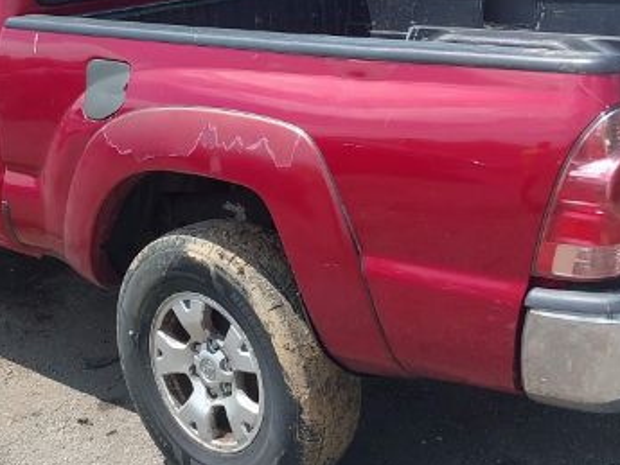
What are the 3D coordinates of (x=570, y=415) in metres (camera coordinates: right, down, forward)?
(0.90, 0.63, 4.30)

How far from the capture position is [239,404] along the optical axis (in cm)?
365

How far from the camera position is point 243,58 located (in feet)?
11.0

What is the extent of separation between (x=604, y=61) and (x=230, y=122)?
1.06 metres

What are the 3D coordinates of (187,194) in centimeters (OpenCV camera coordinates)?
(-40, -12, 390)

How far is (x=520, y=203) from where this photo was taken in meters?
2.85

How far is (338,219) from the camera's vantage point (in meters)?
3.17

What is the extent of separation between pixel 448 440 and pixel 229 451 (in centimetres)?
84

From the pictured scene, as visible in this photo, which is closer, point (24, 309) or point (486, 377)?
point (486, 377)

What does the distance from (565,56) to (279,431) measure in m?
1.37

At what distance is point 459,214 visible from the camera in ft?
9.69

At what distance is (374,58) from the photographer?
306cm

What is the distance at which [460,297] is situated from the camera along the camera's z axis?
3013mm

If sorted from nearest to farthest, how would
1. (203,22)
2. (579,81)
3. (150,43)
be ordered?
(579,81) < (150,43) < (203,22)

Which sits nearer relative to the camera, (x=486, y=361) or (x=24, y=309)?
(x=486, y=361)

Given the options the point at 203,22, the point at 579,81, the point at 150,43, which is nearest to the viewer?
the point at 579,81

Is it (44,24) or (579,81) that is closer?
(579,81)

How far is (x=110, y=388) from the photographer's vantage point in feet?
15.0

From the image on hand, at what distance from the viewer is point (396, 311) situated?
10.3 feet

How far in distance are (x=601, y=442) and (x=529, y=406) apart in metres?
0.34

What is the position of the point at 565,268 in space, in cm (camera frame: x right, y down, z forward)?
(59, 8, 285)

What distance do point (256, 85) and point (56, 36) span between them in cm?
87

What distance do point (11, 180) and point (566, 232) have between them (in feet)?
6.85
